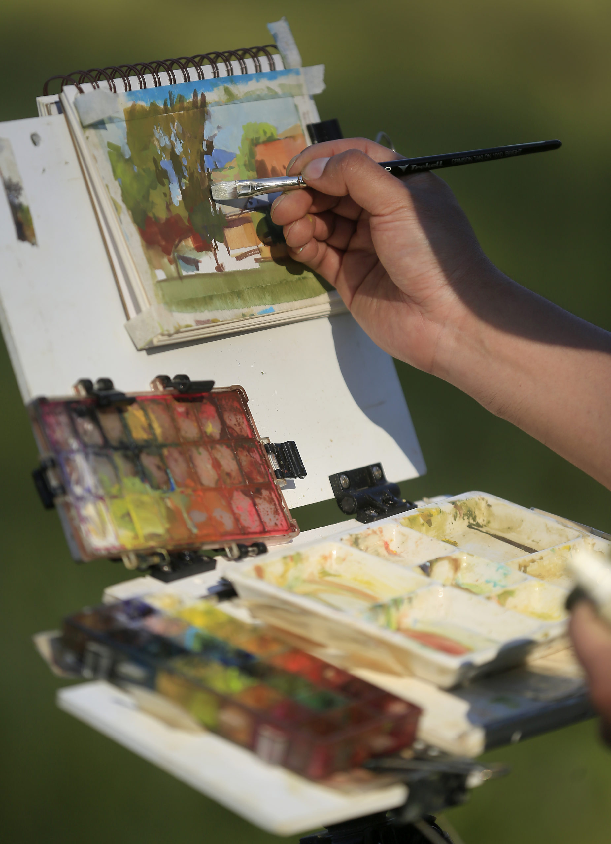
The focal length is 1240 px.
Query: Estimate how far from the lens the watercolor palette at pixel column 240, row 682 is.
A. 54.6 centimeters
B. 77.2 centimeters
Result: A
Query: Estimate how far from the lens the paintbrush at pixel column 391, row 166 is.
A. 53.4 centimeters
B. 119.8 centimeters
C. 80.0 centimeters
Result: C
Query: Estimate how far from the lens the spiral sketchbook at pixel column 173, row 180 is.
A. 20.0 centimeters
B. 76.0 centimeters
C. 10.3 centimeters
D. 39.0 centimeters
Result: B
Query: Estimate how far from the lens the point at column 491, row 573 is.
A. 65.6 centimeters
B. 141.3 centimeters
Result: A
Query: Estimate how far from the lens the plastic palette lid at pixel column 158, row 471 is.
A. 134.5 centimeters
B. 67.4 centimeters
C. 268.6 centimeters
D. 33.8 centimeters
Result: B
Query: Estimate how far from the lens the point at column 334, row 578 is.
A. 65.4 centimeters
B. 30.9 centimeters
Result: A
